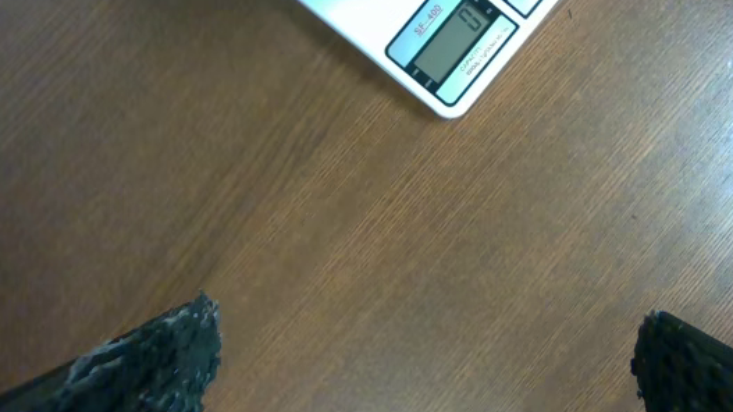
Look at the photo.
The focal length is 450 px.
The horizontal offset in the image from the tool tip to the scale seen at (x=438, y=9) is 0.1 inches to the right.
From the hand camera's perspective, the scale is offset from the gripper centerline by 1.5 inches up.
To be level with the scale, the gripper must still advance 9.0 inches.
